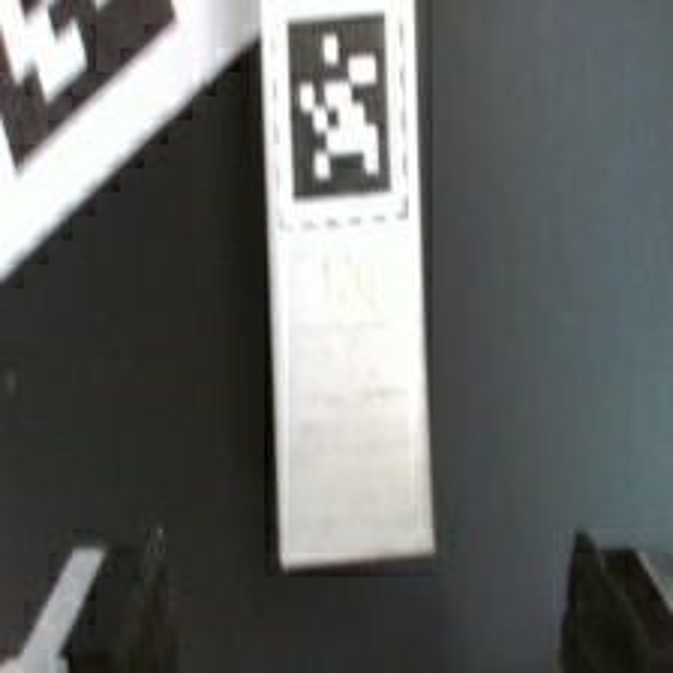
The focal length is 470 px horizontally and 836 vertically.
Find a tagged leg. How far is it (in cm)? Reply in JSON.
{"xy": [356, 331], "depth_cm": 9.4}
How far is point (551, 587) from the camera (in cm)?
12.4
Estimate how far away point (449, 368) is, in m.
0.124
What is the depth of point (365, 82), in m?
0.094
